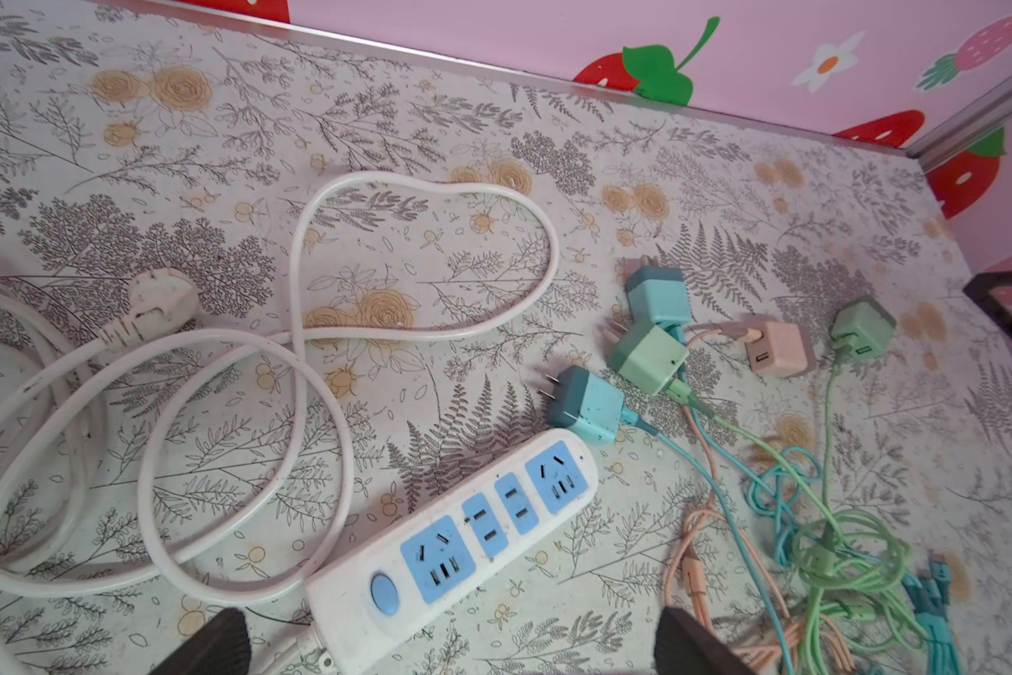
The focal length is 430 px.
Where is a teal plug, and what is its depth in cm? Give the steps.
Position in the image: (587, 406)
Opposite edges: (553, 390), (620, 422)
Apparent size = sqrt((620 - 553)**2 + (422 - 390)**2) = 74 px
True size ~ 5.0 cm
Distance = focal length * true size / apparent size = 430 * 5.0 / 74 = 29.1 cm
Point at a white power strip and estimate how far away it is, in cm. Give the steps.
Position in the image: (450, 555)
Opposite edges: (318, 637), (586, 446)
Apparent size = sqrt((586 - 318)**2 + (637 - 446)**2) = 329 px
True size ~ 18.5 cm
Distance = focal length * true size / apparent size = 430 * 18.5 / 329 = 24.2 cm
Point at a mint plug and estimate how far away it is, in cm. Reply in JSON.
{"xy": [650, 356], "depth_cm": 31.3}
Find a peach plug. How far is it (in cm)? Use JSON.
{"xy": [779, 345], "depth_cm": 35.6}
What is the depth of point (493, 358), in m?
0.313
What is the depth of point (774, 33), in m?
0.421
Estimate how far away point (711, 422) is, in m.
0.348
